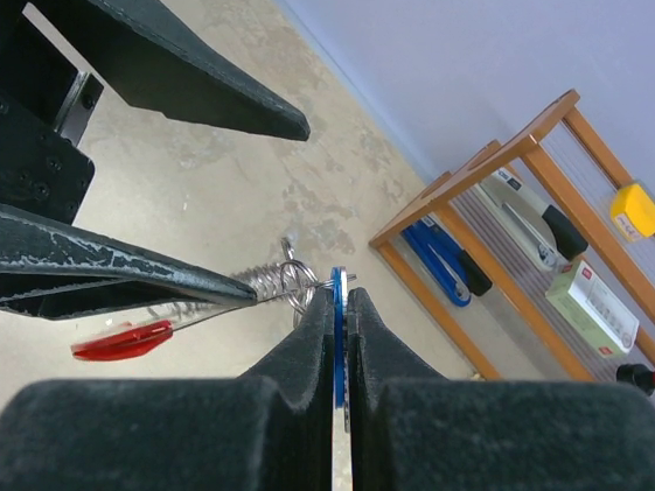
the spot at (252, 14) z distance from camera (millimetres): 693
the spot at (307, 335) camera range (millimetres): 101
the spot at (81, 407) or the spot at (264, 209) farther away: spot at (264, 209)
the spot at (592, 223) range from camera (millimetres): 393
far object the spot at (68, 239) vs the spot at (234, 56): spot at (234, 56)
